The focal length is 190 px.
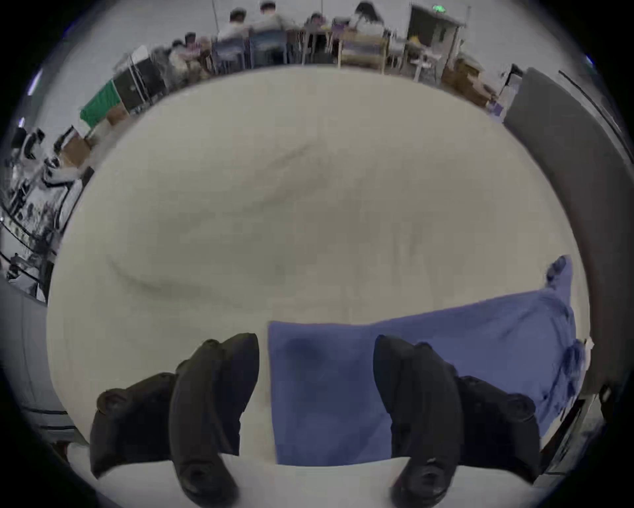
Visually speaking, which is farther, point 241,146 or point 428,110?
point 428,110

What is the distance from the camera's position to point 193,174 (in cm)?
23.9

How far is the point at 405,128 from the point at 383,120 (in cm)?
4.4

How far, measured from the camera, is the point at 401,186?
244 mm

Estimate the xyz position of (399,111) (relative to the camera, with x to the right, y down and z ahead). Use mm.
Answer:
(183, -321, 313)

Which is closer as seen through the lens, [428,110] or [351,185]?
[351,185]

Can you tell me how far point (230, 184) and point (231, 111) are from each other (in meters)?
0.203

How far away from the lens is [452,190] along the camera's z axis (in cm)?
24.5

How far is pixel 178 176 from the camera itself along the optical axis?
234mm

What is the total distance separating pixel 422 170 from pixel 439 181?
0.034m

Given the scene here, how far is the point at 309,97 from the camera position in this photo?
12.32 inches

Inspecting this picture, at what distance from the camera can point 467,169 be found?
25.6 cm

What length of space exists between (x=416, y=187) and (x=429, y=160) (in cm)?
7.5

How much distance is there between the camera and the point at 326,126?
10.38 inches

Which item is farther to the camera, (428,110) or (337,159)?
(428,110)

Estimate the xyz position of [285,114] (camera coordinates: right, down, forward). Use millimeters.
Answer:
(-58, -254, 277)

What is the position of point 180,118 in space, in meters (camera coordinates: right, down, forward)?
(-0.333, -0.332, 0.296)

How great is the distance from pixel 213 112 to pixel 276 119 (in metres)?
0.172

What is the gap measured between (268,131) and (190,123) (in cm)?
21.4

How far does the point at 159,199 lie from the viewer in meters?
0.220

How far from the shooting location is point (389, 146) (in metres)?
0.261
